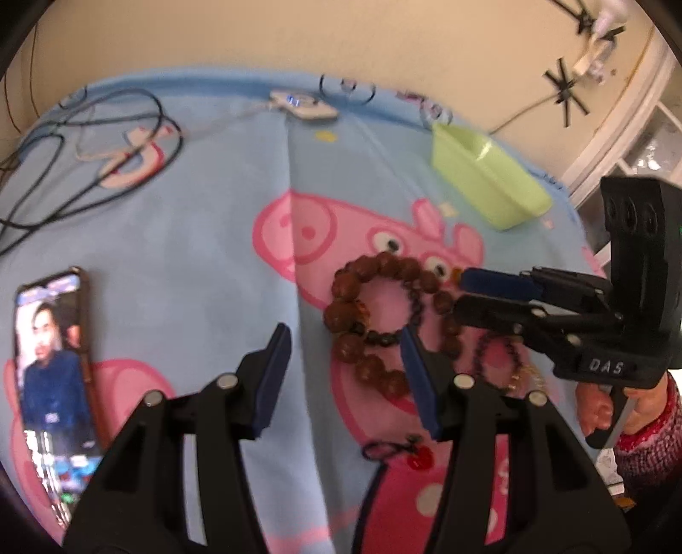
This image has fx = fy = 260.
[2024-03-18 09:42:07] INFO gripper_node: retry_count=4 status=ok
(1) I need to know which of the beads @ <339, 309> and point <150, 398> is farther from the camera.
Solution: The beads @ <339, 309>
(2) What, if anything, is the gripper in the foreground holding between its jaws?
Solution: The gripper in the foreground is not holding anything between its open jaws.
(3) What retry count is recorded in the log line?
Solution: 4
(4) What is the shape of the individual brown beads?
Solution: The individual brown beads are round.
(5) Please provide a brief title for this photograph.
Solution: Robotic grippers at a cluttered bed
